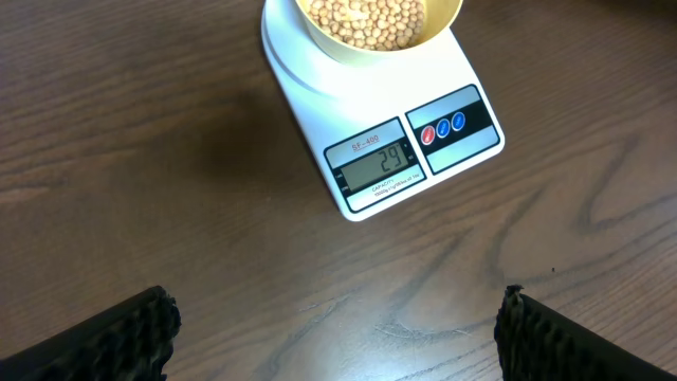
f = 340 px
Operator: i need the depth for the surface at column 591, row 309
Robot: 11.2 in
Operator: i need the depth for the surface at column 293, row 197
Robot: 11.0 in
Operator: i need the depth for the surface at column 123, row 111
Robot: 11.0 in
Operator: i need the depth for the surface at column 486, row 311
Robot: 10.9 in
